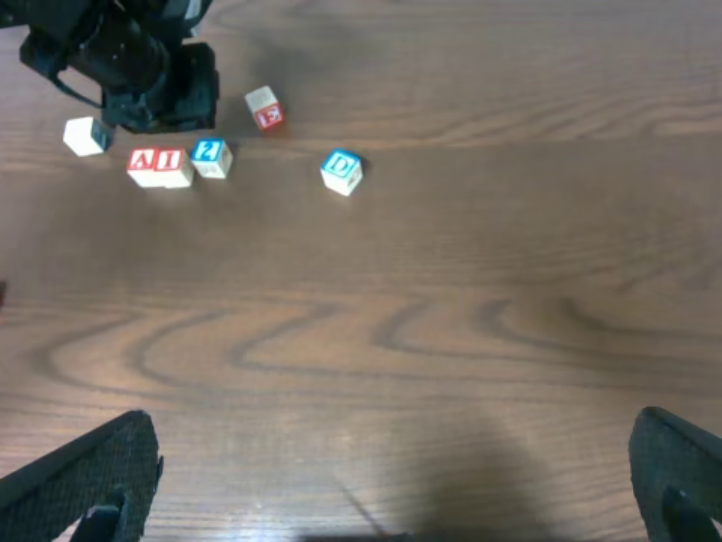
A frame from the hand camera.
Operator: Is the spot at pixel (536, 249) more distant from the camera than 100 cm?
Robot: No.
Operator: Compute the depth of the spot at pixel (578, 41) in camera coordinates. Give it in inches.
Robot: Around 22.2 in.
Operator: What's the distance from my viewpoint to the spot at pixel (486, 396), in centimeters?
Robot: Around 41.1 cm.
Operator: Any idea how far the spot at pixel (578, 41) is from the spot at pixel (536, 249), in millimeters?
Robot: Around 288 mm.
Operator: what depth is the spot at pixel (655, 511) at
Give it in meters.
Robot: Around 0.082 m.
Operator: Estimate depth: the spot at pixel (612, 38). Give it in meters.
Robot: Around 0.561 m.
